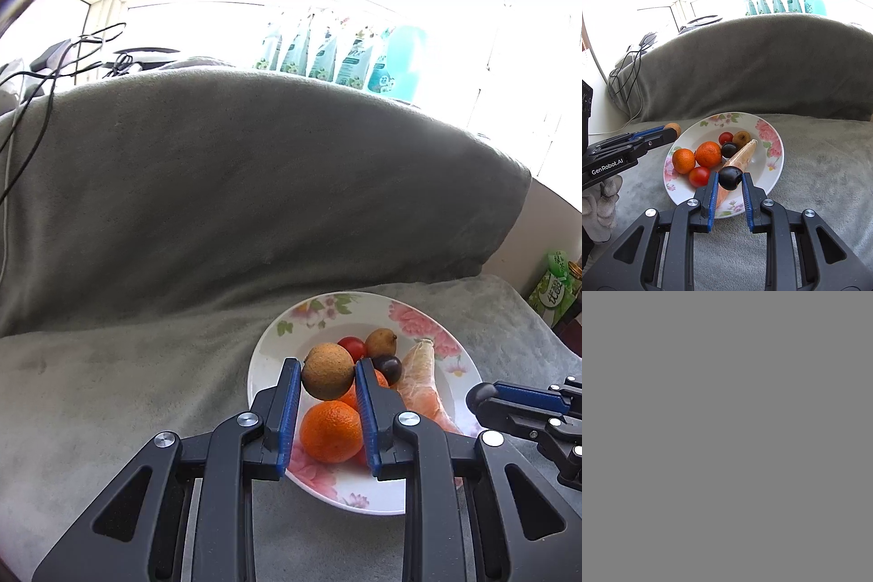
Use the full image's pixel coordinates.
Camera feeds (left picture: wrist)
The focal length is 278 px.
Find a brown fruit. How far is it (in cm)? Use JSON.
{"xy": [328, 371], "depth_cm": 11.6}
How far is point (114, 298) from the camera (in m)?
0.198
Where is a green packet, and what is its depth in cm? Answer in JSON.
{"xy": [553, 293], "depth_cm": 55.5}
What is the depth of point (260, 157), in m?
0.184
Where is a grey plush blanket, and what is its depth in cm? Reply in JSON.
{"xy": [198, 198], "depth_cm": 18.5}
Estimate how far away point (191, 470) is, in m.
0.064
